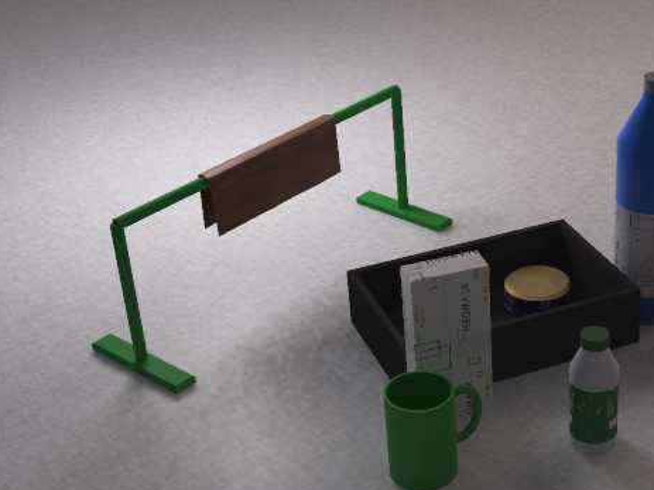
Let me know the depth of the box near [449, 322].
A. 136 cm
B. 73 cm
C. 255 cm
D. 478 cm
-> A. 136 cm
For the log: distance between the can near [537, 290] and the box near [449, 322]?
A. 100 cm
B. 25 cm
C. 63 cm
D. 40 cm
-> B. 25 cm
camera to the bottle near [651, 192] distance pls
A. 235 cm
B. 146 cm
C. 91 cm
D. 377 cm
-> B. 146 cm
Quick sanity check: the point at [434, 442] more than 220 cm out from the camera?
A. Yes
B. No
-> B. No
Give the depth of the can near [537, 290] relative to the camera.
A. 1195 cm
B. 309 cm
C. 157 cm
D. 608 cm
-> C. 157 cm
Depth ordering question: the point at [393, 161] in front of the point at [219, 472] relative to the camera?
A. Yes
B. No
-> B. No
how far away is the point at [509, 247] from the camera in this shot
A. 163 cm
B. 252 cm
-> A. 163 cm
Check whether the distance from the camera to the point at [605, 229] exceeds 220 cm.
A. No
B. Yes
-> A. No
